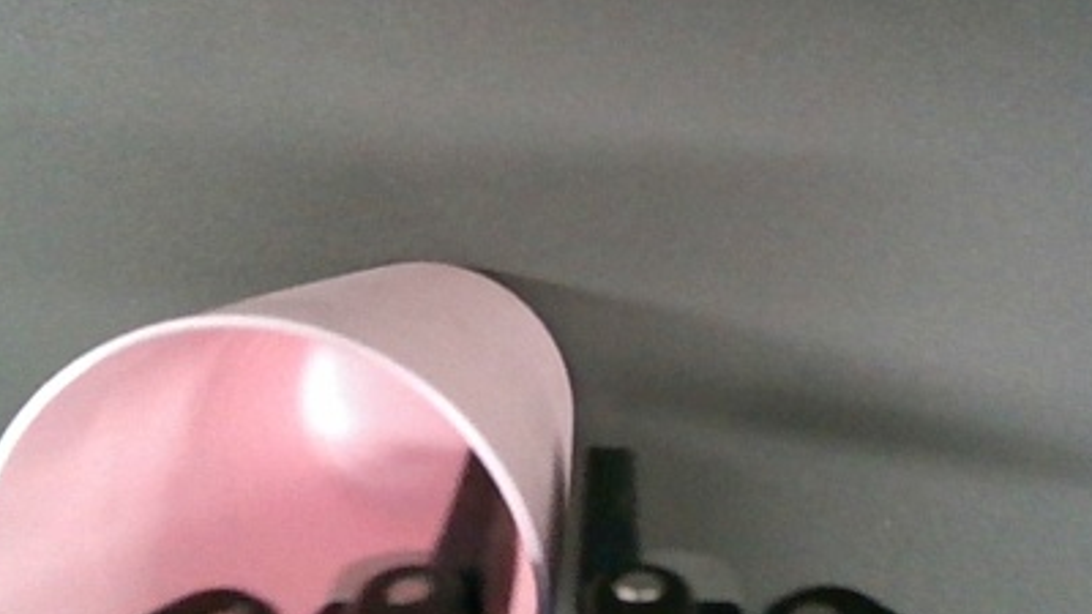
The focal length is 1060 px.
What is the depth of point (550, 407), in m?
0.171
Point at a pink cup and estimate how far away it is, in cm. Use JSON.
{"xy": [268, 448], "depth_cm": 19.3}
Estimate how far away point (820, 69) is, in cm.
19.8
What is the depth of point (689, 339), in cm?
20.5
